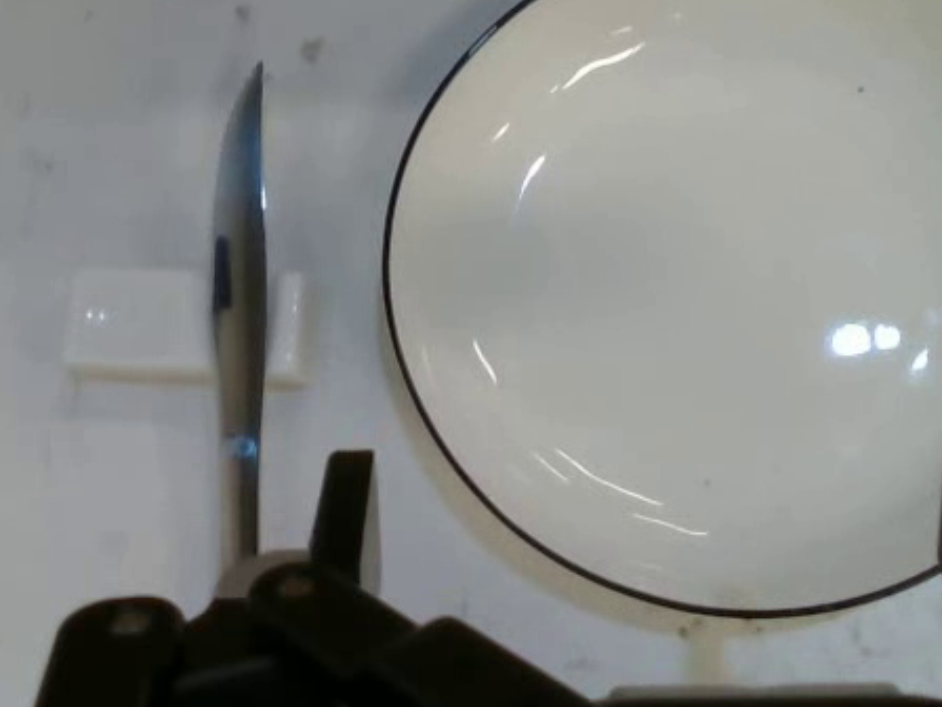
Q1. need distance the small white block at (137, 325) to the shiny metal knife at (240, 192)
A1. 51 mm.

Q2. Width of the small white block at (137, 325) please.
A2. 43 mm.

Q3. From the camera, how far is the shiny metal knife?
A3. 388 mm.

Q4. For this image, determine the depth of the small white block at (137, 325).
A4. 370 mm.

